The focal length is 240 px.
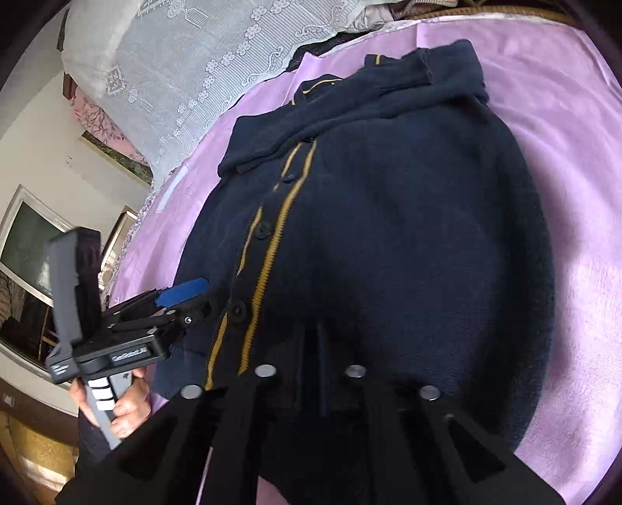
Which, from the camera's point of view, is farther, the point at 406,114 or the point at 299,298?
the point at 406,114

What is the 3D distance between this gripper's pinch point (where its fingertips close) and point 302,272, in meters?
0.03

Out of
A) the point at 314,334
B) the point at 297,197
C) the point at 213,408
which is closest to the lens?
the point at 213,408

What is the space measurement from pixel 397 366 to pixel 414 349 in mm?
10

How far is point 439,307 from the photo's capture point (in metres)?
0.09

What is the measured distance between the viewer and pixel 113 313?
0.557ft

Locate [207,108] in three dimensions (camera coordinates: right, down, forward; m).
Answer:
(-0.353, -0.520, 0.618)

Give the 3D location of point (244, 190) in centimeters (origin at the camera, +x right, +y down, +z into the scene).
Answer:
(-7.4, -8.0, 24.3)

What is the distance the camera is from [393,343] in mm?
92

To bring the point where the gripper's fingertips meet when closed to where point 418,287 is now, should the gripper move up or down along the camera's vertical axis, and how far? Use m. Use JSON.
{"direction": "up", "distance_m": 0.027}

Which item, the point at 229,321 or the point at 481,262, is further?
the point at 229,321

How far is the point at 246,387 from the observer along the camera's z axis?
6.9cm

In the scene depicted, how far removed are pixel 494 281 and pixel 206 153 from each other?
61.4cm

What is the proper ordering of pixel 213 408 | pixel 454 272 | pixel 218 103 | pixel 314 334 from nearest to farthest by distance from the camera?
1. pixel 213 408
2. pixel 454 272
3. pixel 314 334
4. pixel 218 103

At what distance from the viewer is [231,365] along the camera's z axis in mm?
122

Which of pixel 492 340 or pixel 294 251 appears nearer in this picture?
pixel 492 340

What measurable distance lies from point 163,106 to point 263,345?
961 mm

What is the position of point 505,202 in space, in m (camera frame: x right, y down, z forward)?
(0.092, -0.029, 0.084)

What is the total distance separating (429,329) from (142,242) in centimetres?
65.2

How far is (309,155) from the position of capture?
0.19 m

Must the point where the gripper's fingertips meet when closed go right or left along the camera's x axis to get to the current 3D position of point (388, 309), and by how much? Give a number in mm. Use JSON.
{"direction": "right", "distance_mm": 31}

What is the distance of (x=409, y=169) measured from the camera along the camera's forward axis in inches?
4.84

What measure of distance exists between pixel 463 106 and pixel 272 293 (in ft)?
0.61

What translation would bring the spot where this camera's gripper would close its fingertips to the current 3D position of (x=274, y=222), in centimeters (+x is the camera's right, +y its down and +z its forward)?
(-2.6, -6.4, 2.8)

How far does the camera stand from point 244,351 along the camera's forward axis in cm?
12.3

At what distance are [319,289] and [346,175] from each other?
79 millimetres

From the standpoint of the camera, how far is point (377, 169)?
0.443 ft
